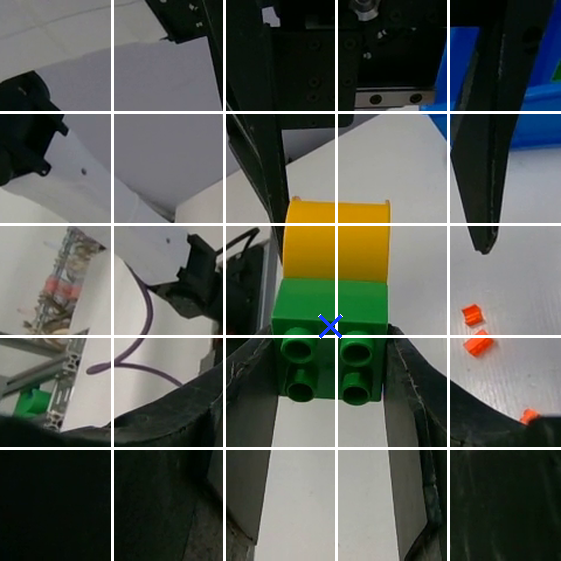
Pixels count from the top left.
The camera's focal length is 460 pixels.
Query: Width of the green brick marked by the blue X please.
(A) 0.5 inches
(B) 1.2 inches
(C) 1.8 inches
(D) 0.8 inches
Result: B
